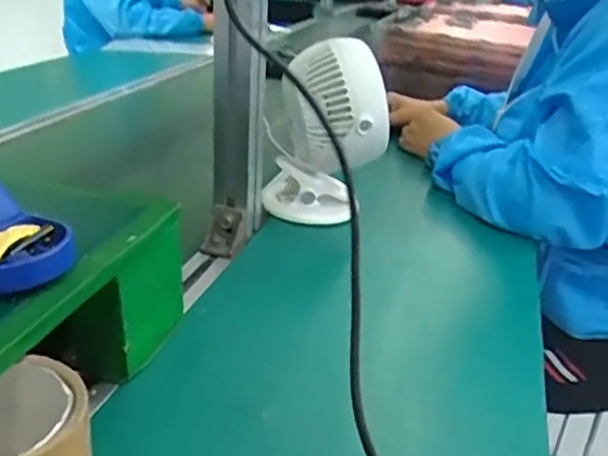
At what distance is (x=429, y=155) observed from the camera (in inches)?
36.53

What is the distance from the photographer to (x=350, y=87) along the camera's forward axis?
66.5 cm

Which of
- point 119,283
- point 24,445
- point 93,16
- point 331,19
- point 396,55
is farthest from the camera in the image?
point 93,16

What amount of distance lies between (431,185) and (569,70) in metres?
0.250

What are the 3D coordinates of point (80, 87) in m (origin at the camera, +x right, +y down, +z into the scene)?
(-0.715, -0.451, 2.053)

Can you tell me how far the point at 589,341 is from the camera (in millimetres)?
842

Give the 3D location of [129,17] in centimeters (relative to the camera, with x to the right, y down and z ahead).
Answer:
(-46.5, -56.0, 170.8)

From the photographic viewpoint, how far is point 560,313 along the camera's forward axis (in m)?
0.853

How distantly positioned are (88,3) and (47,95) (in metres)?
0.534

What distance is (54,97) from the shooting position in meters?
2.156

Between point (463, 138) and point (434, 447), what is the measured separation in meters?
0.381

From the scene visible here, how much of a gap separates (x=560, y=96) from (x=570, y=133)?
0.041m

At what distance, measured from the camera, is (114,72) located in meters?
1.866

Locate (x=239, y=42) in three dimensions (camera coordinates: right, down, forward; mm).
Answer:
(-62, -178, 617)

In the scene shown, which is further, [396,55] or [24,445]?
[396,55]

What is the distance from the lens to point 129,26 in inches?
67.74

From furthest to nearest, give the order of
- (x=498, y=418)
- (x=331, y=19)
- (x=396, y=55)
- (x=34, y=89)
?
1. (x=34, y=89)
2. (x=331, y=19)
3. (x=396, y=55)
4. (x=498, y=418)

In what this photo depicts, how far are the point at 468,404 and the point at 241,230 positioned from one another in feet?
1.000

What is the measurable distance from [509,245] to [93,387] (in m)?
0.477

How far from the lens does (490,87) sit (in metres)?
1.129

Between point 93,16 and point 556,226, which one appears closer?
point 556,226

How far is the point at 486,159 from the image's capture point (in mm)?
787
